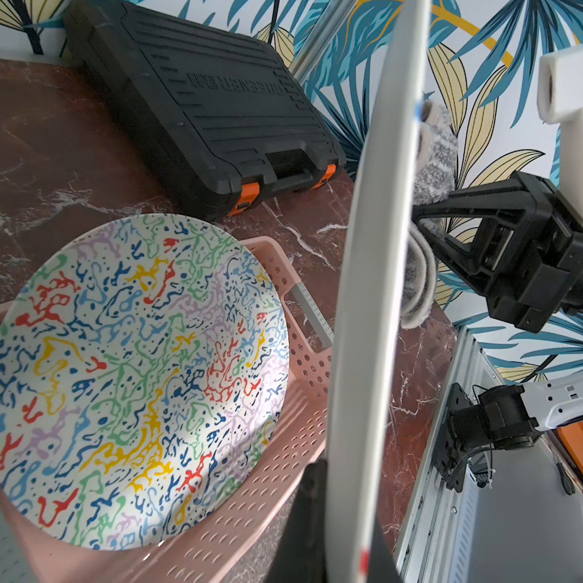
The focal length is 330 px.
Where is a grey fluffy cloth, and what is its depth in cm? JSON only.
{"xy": [436, 158], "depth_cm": 20.7}
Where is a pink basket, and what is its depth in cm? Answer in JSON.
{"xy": [59, 563], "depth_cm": 22.7}
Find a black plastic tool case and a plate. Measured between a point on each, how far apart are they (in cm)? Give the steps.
Black plastic tool case: at (221, 120), depth ~ 44.1 cm
Plate: at (134, 384), depth ~ 26.1 cm
Gap across the image ~ 28.3 cm
Depth gap = 44.1 - 26.1 = 18.0 cm
Straight-line distance = sqrt(gap across the image**2 + depth gap**2) = sqrt(28.3**2 + 18.0**2) = 33.5 cm
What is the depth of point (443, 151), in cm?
20.8
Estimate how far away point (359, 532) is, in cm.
5.7
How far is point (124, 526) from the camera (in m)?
0.245
